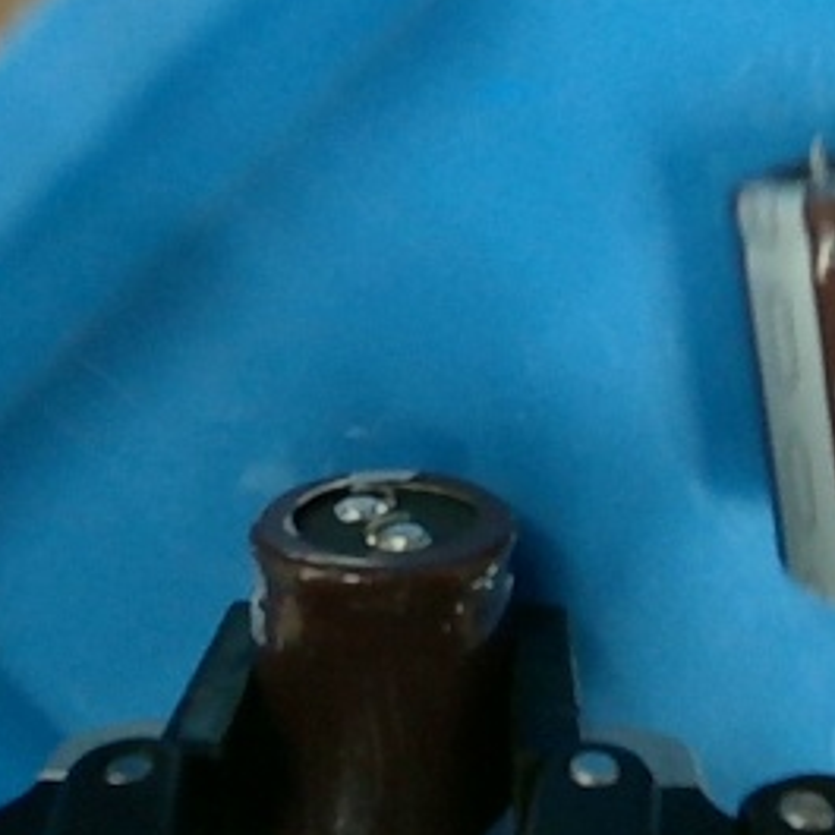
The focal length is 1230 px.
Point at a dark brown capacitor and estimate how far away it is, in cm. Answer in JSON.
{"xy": [379, 565], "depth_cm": 12.4}
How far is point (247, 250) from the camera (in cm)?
15.4
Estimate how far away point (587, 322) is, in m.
0.153
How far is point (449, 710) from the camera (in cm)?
12.7
